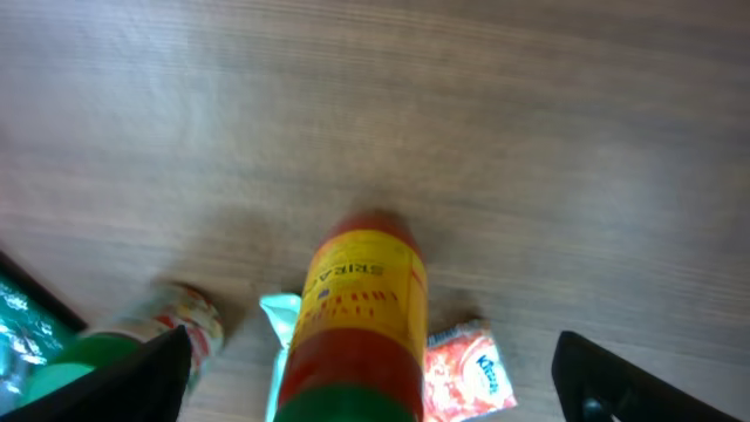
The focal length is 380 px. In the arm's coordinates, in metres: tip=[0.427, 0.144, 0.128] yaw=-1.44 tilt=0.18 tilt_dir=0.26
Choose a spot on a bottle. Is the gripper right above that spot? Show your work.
Bottle: at (356, 322)
Where the gripper would land: (375, 250)
Error right in the image ≈ -0.005 m
Error up in the image ≈ -0.009 m
Image right, in the arm's axes = (cos(yaw), sin(yaw)) = (cos(-1.44), sin(-1.44)) = (0.130, -0.991)
Image up, in the arm's axes = (-sin(yaw), cos(yaw)) = (0.991, 0.130)
Move = error right · image right + error up · image up = -0.005 · (0.130, -0.991) + (-0.009) · (0.991, 0.130) = (-0.010, 0.004) m
Goal = tip + move = (0.427, 0.144) + (-0.010, 0.004) = (0.417, 0.148) m
Length of the move = √((-0.010)² + 0.004²) = 0.011 m
Lined up (within 0.02 m)? 0.011 < 0.02, so yes
